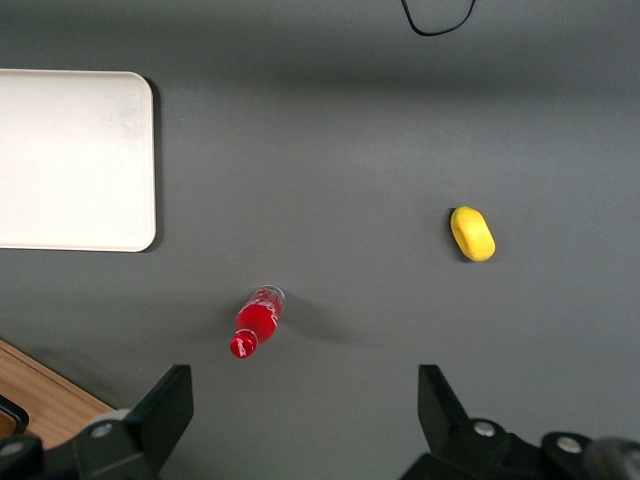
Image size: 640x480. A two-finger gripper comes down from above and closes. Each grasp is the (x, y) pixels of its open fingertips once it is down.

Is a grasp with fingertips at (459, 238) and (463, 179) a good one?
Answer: No

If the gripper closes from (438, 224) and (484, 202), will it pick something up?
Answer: Yes

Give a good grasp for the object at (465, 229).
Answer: [[446, 247], [493, 222]]

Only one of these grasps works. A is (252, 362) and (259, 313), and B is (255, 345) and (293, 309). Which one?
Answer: A

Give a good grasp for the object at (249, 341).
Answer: [[229, 327], [266, 347]]

